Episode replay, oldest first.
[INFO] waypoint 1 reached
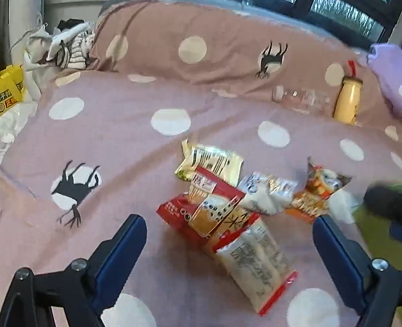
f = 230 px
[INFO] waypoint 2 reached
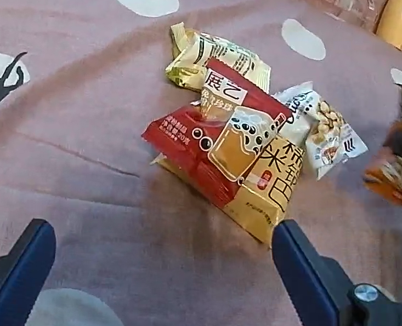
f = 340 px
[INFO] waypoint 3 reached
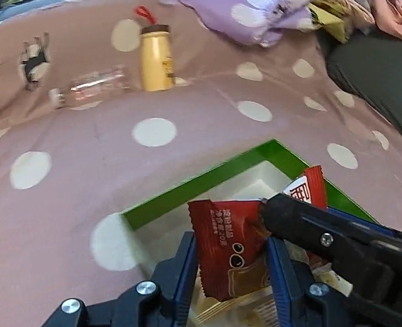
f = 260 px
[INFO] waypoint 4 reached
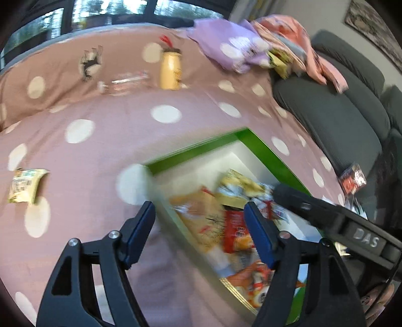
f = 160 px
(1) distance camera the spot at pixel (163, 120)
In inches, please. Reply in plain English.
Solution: From the viewpoint of this photo, the spot at pixel (163, 120) is 12.8 inches away.
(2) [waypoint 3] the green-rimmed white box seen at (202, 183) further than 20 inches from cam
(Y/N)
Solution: N
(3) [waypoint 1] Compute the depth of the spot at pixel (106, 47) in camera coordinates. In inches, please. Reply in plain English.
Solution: The range from the camera to the spot at pixel (106, 47) is 18.9 inches.
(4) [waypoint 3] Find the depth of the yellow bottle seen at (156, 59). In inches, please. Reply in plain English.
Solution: The yellow bottle seen at (156, 59) has a depth from the camera of 18.8 inches.
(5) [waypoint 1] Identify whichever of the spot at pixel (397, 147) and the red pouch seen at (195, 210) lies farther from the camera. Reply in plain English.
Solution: For the spot at pixel (397, 147) versus the red pouch seen at (195, 210), the deeper object is the spot at pixel (397, 147).
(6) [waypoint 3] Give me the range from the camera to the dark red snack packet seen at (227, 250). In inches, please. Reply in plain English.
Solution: From the lens, the dark red snack packet seen at (227, 250) is about 4.4 inches away.
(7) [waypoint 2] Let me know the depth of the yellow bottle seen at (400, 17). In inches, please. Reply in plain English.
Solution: The camera sees the yellow bottle seen at (400, 17) at a depth of 19.8 inches.
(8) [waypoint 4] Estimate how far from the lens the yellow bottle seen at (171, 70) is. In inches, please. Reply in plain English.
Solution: The distance from the camera to the yellow bottle seen at (171, 70) comes out to 15.6 inches.
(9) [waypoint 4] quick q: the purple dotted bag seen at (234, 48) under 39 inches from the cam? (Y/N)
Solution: Y
